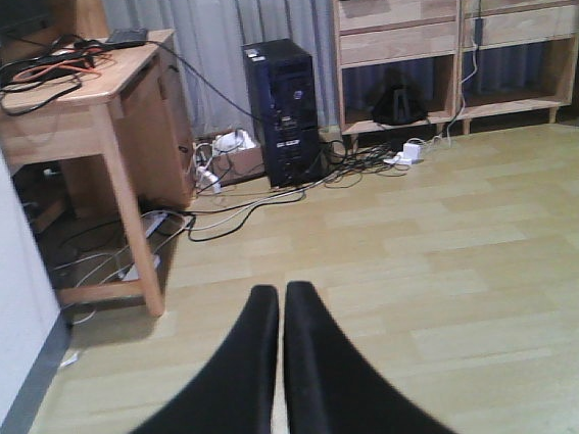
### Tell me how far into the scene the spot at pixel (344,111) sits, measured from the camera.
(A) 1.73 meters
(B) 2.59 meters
B

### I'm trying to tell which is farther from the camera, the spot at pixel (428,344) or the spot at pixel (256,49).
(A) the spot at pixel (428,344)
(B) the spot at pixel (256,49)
B

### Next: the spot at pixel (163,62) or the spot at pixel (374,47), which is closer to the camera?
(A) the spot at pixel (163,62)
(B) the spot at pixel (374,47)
A

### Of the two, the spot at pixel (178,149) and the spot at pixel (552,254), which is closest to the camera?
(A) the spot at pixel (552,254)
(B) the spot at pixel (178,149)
A

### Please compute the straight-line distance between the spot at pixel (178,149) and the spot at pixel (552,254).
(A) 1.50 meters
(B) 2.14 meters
A

